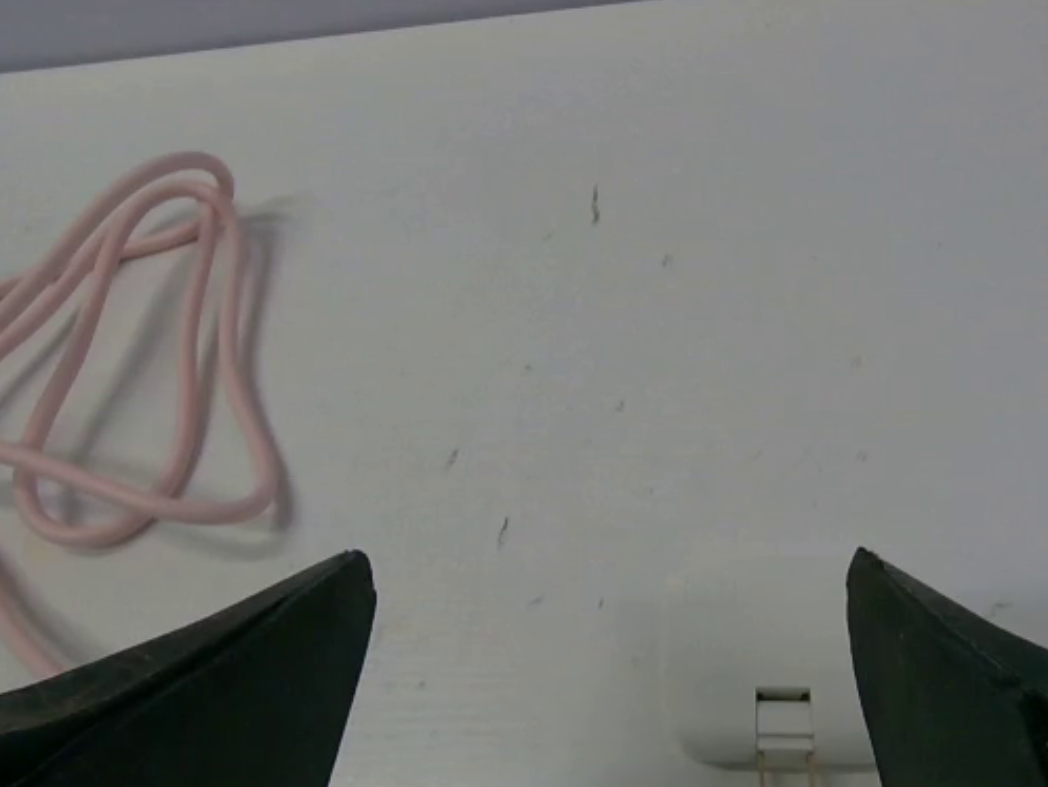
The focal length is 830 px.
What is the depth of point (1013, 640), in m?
0.102
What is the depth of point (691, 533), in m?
0.266
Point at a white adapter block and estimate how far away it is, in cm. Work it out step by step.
Position in the image: (758, 676)
Edge pixels: (768, 554), (768, 760)
Size in the image = 760 − 554 = 206 px
Actual size ≈ 6.2 cm
Depth = focal length × actual size / size in the image = 830 × 6.2 / 206 = 25.0 cm
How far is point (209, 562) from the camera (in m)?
0.280
